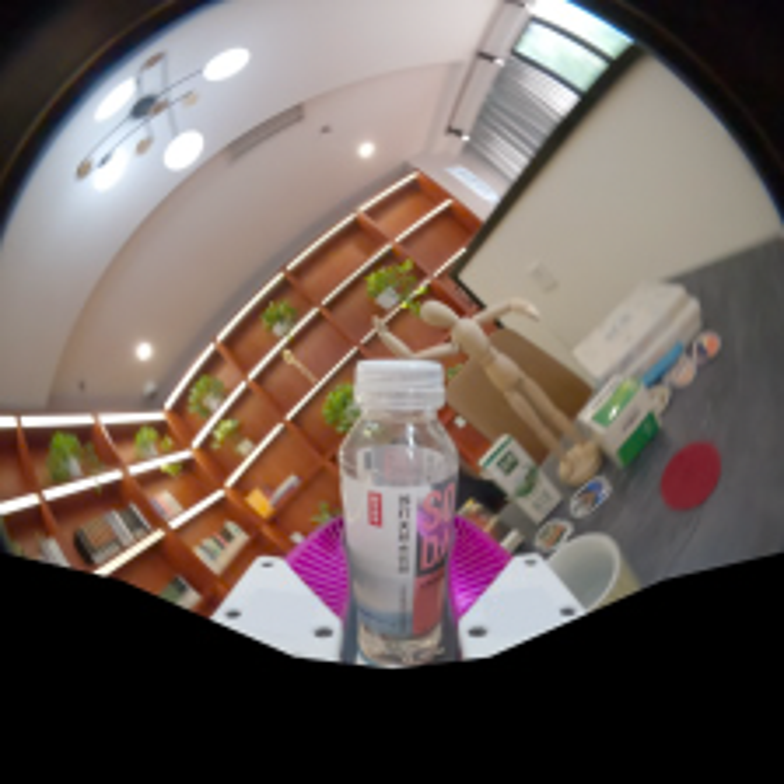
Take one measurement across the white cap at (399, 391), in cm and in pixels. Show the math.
Real size ≈ 1.6 cm
Opposite edges: (399, 362), (399, 411)
Size in the image = 411 − 362 = 49 px
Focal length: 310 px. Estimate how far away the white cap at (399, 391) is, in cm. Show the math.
Distance = focal length × real size / size in the image = 310 × 1.6 / 49 = 10.1 cm
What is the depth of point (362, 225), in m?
2.42
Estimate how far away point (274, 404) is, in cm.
229.4
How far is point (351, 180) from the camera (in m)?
2.10
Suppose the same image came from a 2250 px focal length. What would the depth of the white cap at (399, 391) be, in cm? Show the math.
Distance = focal length × real size / size in the image = 2250 × 1.6 / 49 = 73.5 cm
